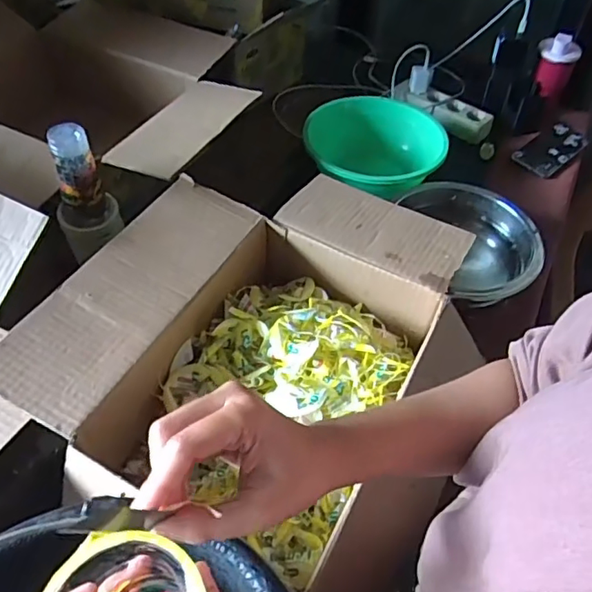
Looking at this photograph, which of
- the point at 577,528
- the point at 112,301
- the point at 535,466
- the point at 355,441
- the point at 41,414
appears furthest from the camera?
the point at 112,301

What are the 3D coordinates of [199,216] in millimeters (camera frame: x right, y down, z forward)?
(-117, -97, 667)

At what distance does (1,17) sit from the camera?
0.92 meters

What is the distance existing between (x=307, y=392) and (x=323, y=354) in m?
0.06

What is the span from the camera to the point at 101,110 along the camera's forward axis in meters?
0.99

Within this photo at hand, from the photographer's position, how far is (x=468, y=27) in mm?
1874

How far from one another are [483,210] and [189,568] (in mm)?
726

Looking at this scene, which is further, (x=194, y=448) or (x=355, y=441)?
(x=355, y=441)

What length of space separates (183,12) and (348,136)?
40.5 cm

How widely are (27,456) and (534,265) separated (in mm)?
675

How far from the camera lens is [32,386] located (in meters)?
0.51

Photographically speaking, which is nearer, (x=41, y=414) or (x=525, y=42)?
(x=41, y=414)

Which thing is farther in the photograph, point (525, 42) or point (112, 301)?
point (525, 42)

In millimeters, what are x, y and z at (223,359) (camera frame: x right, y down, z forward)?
(-80, 70, 606)

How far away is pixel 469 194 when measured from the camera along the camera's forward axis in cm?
83.2

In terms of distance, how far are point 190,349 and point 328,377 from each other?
158mm

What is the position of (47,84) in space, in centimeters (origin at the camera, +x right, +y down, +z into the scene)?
(-44.0, -37.6, 98.1)

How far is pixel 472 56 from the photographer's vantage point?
1.23 meters

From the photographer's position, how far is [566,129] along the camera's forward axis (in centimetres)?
108.8

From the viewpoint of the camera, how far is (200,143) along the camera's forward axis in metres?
0.74

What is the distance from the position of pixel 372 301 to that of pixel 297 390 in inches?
6.90

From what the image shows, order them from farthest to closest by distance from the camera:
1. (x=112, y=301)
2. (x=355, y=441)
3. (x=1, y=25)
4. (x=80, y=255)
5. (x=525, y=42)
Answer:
(x=525, y=42)
(x=1, y=25)
(x=80, y=255)
(x=112, y=301)
(x=355, y=441)

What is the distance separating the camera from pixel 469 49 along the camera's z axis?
1190 millimetres
